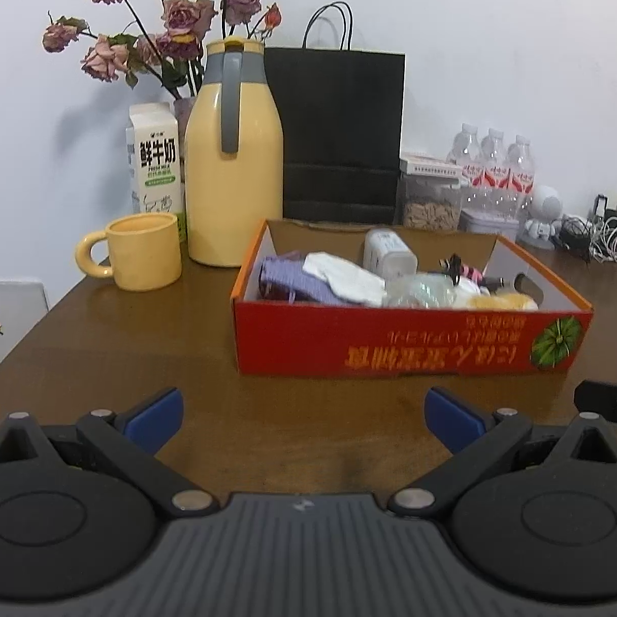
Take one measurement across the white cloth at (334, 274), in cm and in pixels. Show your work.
Real size ≈ 8.1 cm
Edge pixels: (304, 259), (383, 298)
Size in the image = √((383 - 304)² + (298 - 259)²) = 88 px
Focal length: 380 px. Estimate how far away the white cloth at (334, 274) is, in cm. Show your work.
Distance from the camera = focal length × real size / size in the image = 380 × 8.1 / 88 = 35.0 cm
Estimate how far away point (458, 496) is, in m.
0.060
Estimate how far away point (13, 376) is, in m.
0.276
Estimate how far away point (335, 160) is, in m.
0.590
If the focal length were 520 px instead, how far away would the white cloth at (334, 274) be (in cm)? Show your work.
Distance from the camera = focal length × real size / size in the image = 520 × 8.1 / 88 = 47.9 cm
